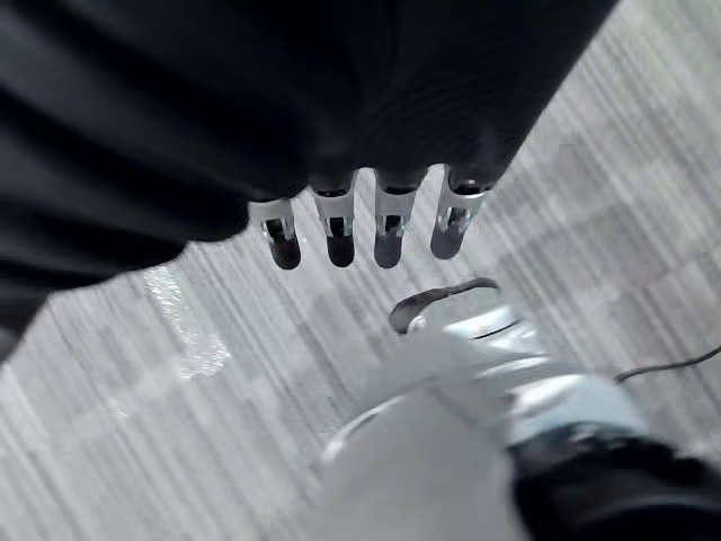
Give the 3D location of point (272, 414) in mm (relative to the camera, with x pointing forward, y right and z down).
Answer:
(673, -135, 240)

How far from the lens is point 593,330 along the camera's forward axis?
565 millimetres

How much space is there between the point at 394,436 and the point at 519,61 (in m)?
0.15

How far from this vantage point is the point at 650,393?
0.56 m

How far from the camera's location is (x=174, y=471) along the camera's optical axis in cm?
71.3

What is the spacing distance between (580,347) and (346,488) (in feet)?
1.83

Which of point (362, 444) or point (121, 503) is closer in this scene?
point (362, 444)

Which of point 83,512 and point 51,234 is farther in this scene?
point 83,512

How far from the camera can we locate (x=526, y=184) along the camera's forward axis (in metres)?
0.56

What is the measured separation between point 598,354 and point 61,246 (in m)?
0.69

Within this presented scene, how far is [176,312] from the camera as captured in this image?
0.69 meters

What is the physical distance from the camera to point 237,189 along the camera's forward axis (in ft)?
0.24

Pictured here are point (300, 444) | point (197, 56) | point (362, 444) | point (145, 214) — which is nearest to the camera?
point (197, 56)

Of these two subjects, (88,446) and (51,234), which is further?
(88,446)

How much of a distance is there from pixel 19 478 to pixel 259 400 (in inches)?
22.89

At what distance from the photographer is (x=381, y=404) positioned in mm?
223

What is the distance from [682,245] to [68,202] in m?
0.72

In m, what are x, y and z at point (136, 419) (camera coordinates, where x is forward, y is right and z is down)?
(0.712, -0.411, 0.264)

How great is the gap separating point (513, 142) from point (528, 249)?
547 mm

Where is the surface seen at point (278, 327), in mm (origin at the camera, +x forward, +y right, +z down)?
(657, -120, 75)

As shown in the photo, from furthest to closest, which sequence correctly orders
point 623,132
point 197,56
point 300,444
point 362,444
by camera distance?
1. point 300,444
2. point 623,132
3. point 362,444
4. point 197,56

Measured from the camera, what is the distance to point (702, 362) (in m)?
0.54

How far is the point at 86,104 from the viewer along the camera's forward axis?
0.202 feet
